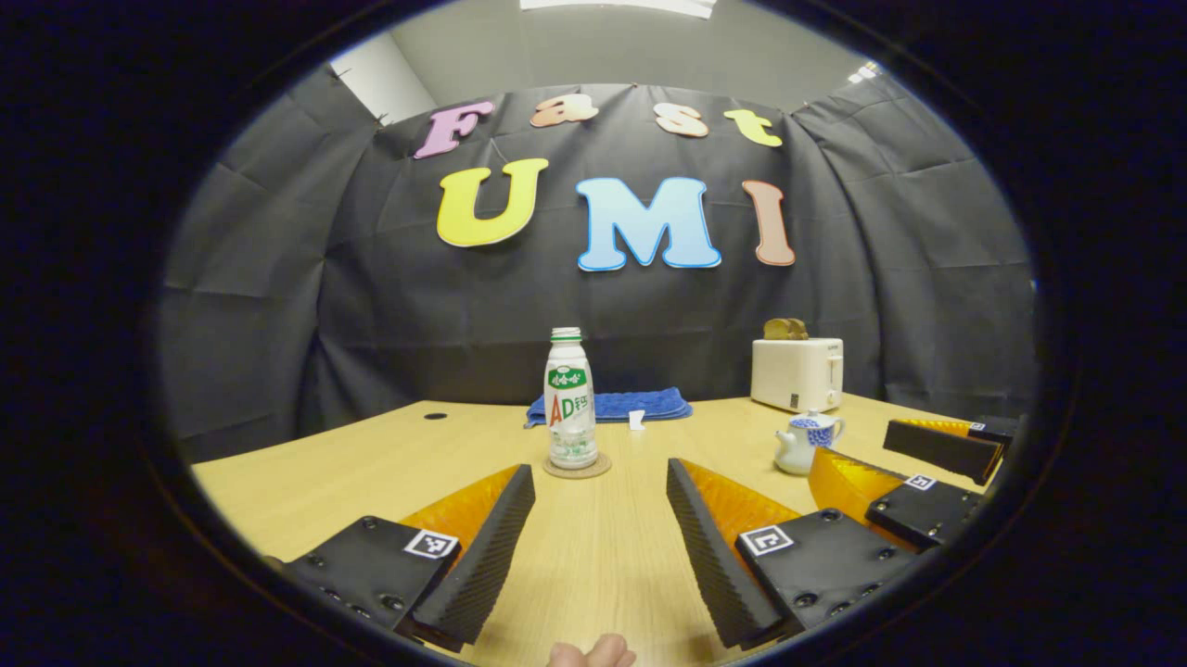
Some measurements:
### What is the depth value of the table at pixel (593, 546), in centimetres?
Roughly 20.0 centimetres.

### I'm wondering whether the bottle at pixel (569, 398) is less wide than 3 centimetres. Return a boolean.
False

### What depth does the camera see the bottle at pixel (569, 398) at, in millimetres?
It's about 351 millimetres away.

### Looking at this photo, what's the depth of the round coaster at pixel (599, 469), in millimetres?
362 millimetres, roughly.

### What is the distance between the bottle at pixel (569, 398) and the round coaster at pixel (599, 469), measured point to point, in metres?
~0.121 metres

